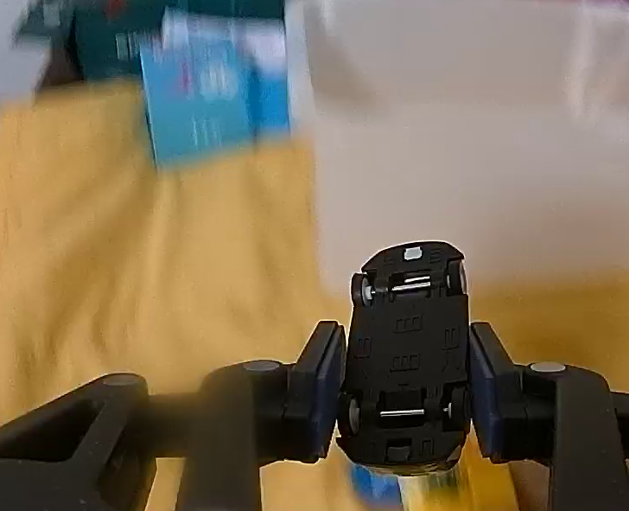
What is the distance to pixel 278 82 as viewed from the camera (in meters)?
0.513

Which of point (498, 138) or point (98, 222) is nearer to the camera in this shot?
point (498, 138)

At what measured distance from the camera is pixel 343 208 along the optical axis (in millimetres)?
360

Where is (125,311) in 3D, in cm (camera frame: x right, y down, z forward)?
(-11.9, 3.7, 39.4)

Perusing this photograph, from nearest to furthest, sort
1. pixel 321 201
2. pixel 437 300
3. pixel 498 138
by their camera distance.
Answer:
pixel 437 300 → pixel 498 138 → pixel 321 201

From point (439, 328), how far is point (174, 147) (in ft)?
1.291

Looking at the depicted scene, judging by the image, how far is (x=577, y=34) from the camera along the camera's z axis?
45.4cm

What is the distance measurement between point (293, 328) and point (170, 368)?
0.251ft

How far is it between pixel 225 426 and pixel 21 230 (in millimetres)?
385

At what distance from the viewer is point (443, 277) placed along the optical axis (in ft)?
0.506

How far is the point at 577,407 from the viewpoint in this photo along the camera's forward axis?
0.087 meters

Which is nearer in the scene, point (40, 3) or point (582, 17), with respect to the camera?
point (582, 17)

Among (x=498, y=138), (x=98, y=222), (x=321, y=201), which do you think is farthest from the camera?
(x=98, y=222)

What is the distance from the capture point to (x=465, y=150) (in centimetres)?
32.7

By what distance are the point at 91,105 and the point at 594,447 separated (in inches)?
20.70

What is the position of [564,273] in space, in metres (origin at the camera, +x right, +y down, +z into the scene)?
(0.168, 0.014, 0.413)

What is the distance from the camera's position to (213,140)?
50.2 cm

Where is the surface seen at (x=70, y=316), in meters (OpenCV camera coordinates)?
(-0.152, 0.040, 0.378)

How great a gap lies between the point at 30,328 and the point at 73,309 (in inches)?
1.30

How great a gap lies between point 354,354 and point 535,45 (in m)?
0.402

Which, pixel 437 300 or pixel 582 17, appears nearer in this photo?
pixel 437 300

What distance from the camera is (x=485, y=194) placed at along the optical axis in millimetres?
352

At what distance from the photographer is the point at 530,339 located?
380 mm
